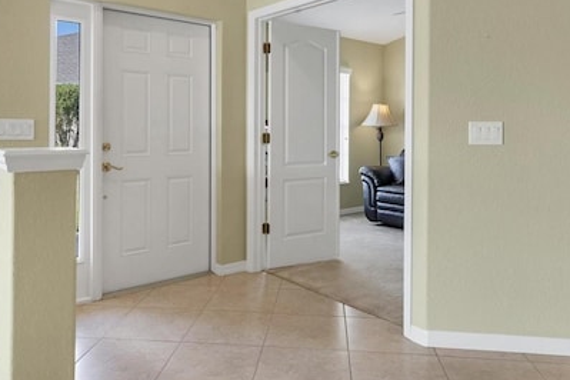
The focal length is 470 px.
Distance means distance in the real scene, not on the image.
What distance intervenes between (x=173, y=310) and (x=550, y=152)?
7.78 ft

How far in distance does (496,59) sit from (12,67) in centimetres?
270

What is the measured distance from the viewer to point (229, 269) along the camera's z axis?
386 centimetres

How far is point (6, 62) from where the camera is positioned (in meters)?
2.65

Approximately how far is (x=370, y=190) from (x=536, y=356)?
3647 mm

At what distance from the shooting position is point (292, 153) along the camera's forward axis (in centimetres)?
403

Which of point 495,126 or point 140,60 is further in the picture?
point 140,60

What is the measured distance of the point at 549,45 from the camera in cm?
236

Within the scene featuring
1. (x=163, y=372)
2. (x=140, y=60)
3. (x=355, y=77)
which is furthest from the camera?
(x=355, y=77)

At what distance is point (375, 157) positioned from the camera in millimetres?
7102

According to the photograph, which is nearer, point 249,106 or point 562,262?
point 562,262

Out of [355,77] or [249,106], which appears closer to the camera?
[249,106]

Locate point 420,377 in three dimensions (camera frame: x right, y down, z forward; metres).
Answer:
(0.63, 0.86, 2.28)

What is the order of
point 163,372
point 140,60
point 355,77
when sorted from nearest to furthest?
1. point 163,372
2. point 140,60
3. point 355,77

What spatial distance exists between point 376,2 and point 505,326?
12.2ft

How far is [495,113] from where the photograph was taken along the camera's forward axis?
2.44m

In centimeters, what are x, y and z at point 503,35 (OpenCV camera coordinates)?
(113, -80, 240)

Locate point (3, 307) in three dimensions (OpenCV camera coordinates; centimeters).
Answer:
(-99, 41, 168)

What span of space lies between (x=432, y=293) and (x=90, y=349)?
6.00 ft

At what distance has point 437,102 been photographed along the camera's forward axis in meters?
2.49

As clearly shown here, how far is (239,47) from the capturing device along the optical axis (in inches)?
147

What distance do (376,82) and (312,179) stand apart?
3.45m

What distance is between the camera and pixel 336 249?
4.40 metres
